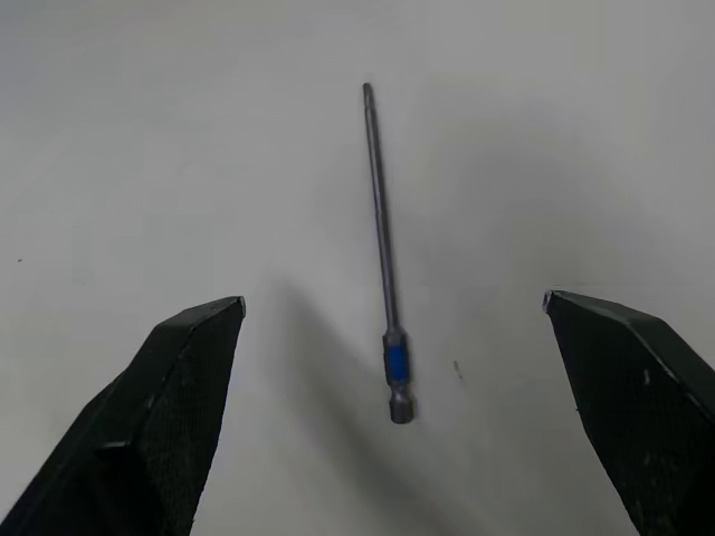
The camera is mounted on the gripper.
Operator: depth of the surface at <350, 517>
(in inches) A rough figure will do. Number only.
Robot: 5
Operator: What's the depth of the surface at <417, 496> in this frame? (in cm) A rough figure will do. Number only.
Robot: 13
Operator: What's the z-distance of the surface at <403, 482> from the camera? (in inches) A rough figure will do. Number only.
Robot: 5
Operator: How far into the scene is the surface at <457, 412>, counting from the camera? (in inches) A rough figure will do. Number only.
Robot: 5
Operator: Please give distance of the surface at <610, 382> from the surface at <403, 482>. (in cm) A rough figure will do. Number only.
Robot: 8
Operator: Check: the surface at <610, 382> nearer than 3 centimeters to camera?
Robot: no
